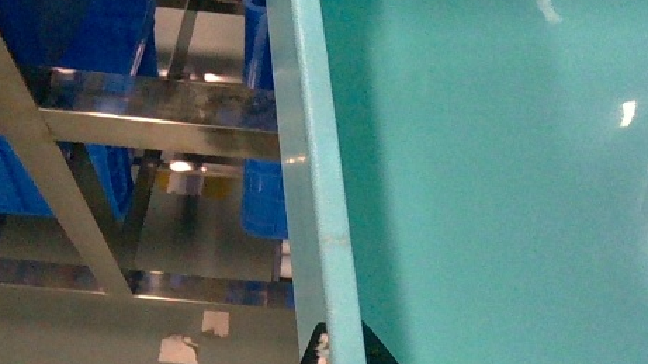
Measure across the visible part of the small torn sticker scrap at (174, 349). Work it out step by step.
True size ≈ 5.8 cm
Endpoints: (160, 349), (196, 349)
Apparent size = 196 − 160 = 36 px
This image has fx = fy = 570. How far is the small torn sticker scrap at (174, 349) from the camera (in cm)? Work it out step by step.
Distance from the camera = focal length × true size / apparent size = 570 × 5.8 / 36 = 91.8 cm
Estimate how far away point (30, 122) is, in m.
0.39
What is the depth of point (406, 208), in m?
0.17
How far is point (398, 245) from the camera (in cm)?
17.1
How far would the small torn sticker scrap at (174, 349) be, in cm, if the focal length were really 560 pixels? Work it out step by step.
Distance from the camera = focal length × true size / apparent size = 560 × 5.8 / 36 = 90.2 cm
